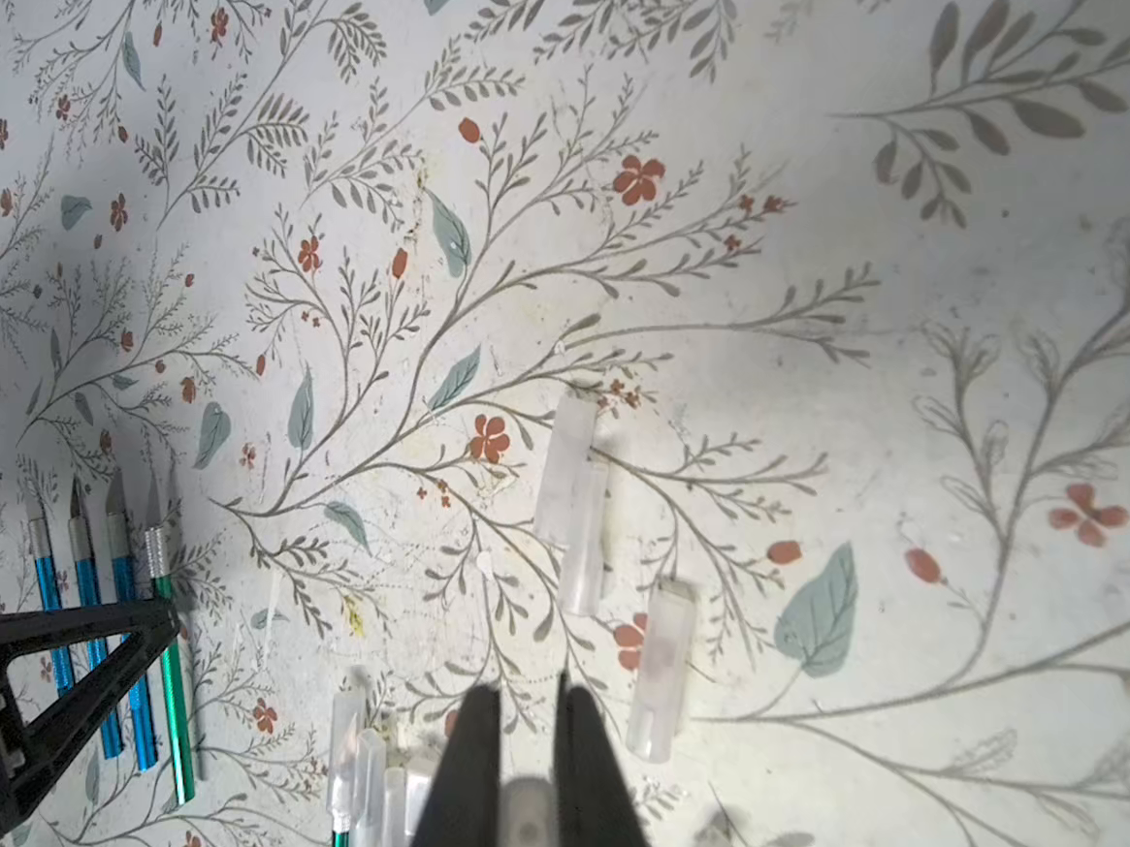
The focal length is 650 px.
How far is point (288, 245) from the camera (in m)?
0.265
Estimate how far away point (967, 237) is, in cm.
14.8
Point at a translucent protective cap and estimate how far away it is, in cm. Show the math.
Location: (673, 600)
Opposite edges: (646, 758), (678, 582)
Size in the image = sqrt((678 - 646)^2 + (758 - 582)^2) = 179 px
Actual size: about 4.9 cm
Distance = focal length * actual size / size in the image = 650 * 4.9 / 179 = 17.8 cm
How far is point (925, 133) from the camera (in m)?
0.152
